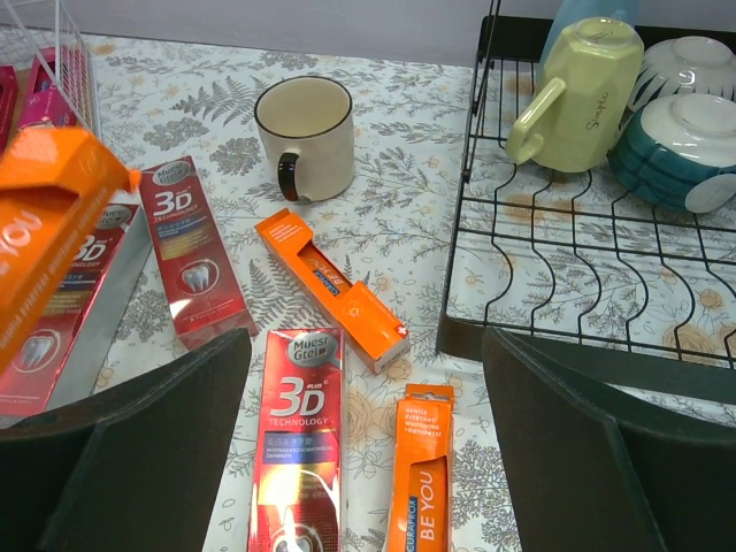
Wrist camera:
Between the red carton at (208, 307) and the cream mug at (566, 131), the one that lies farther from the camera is the cream mug.
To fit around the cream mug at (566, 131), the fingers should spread 7.6 centimeters.
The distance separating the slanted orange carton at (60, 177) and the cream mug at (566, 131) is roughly 38.2 centimeters.
